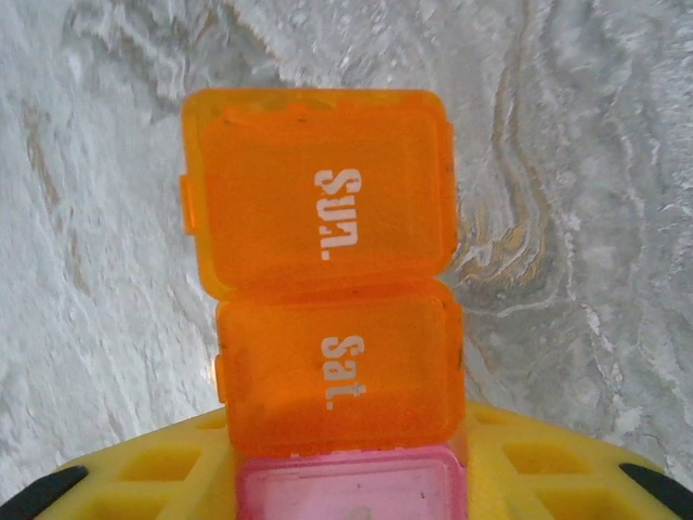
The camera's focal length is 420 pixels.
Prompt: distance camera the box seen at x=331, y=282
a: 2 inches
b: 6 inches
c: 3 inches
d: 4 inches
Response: c

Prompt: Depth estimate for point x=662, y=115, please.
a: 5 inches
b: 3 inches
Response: a

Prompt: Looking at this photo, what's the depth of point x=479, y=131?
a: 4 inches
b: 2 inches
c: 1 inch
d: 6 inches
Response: d

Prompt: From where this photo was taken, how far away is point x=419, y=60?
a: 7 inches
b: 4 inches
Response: a

